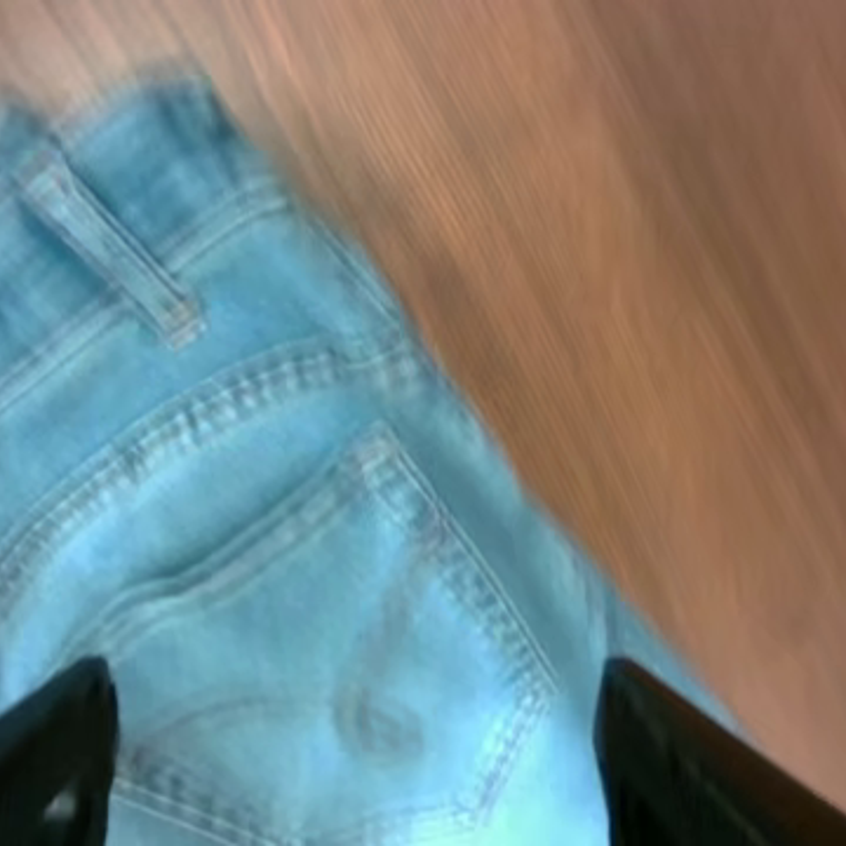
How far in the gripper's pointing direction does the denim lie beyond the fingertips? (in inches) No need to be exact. 6
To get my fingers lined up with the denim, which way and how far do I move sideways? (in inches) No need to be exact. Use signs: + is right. -3
